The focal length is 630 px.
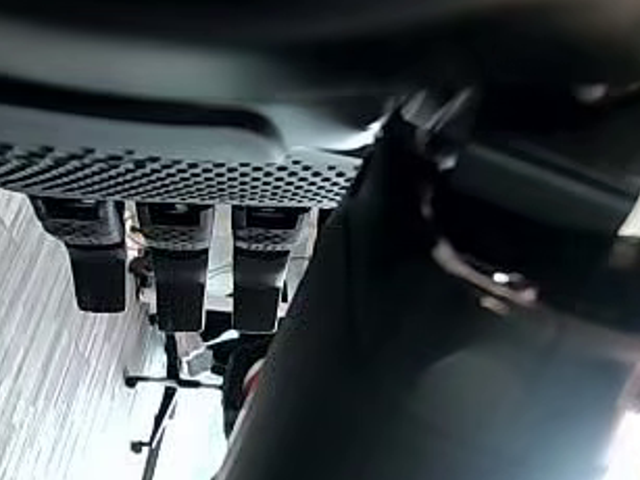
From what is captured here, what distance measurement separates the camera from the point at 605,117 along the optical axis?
0.068 meters

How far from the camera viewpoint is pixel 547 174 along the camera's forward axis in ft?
0.213

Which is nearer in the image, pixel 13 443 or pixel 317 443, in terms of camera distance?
pixel 317 443

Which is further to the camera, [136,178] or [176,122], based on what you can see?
[136,178]

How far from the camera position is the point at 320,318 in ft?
0.230

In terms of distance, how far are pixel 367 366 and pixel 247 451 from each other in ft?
0.063

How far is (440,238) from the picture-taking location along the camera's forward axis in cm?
6.7

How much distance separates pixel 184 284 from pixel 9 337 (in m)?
1.376

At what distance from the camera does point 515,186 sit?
0.066 meters

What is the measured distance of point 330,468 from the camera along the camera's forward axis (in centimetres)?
6.8

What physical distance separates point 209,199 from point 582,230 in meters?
0.054

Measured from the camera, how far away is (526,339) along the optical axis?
0.065 meters

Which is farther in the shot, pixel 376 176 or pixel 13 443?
pixel 13 443

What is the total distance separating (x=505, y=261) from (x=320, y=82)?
0.085ft

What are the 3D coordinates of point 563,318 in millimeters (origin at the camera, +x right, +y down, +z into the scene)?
(24, 8, 65)

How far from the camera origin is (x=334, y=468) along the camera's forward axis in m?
0.068

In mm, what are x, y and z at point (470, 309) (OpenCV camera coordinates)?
(15, 7, 66)

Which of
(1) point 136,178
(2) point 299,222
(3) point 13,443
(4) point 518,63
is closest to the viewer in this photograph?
(4) point 518,63

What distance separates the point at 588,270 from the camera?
6.7 cm

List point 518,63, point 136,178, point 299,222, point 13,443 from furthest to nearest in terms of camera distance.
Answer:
point 13,443 > point 299,222 > point 136,178 > point 518,63

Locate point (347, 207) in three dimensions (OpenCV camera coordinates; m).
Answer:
(0.003, -0.003, 0.071)

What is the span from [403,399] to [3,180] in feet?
0.188

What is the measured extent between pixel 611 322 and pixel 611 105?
2.1 centimetres
